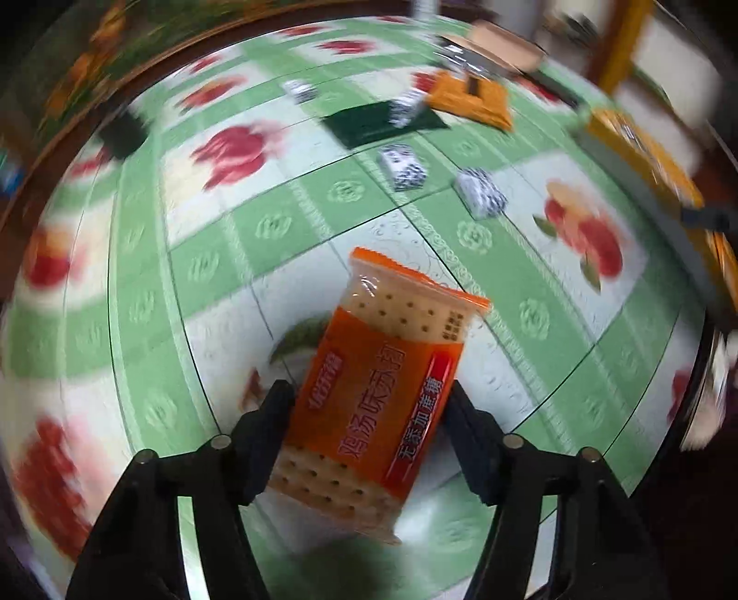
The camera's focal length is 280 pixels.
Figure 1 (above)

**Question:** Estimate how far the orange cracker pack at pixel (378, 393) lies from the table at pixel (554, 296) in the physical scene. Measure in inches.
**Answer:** 4.7 inches

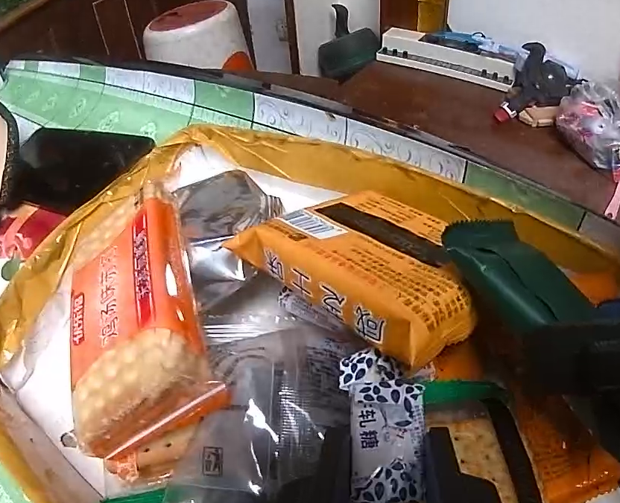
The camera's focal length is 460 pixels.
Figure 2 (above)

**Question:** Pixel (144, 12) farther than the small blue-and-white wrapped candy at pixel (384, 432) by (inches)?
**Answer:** Depth difference is 45.1 inches.

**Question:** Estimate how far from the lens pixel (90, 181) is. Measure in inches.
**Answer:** 11.5 inches.

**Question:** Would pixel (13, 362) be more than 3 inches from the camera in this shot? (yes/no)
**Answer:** yes

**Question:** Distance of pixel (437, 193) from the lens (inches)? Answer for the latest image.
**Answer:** The camera is 7.8 inches from pixel (437, 193).

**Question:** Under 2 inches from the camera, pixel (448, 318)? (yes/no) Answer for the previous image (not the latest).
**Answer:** no

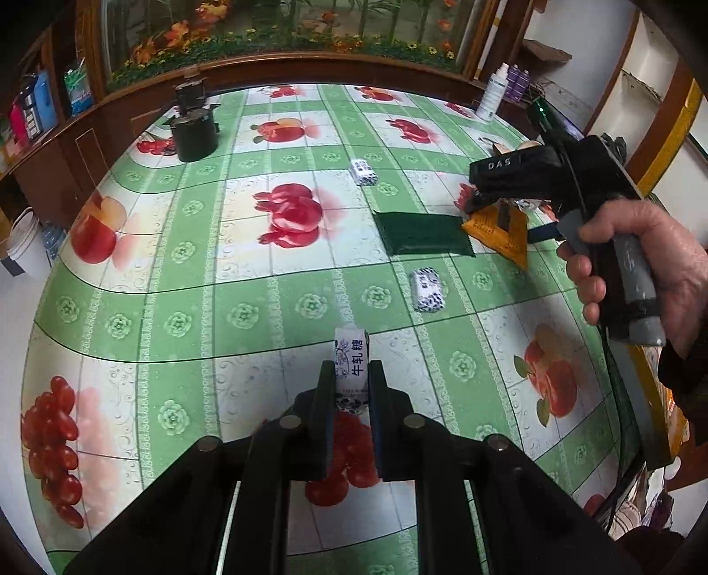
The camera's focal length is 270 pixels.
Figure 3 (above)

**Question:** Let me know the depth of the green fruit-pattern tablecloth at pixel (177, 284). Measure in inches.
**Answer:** Roughly 7.2 inches.

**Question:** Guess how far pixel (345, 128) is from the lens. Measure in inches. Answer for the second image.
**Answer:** About 9.3 inches from the camera.

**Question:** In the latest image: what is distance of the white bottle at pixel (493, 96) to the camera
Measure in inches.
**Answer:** Roughly 18.0 inches.

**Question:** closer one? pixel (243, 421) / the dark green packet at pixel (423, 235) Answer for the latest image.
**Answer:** Pretty sure it's pixel (243, 421).

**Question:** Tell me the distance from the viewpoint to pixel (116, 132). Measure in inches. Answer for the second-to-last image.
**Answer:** Around 13.2 inches.

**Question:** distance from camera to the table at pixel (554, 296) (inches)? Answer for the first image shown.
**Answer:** 5.6 inches from the camera.

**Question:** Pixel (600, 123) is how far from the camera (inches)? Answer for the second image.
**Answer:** 31.9 inches from the camera.

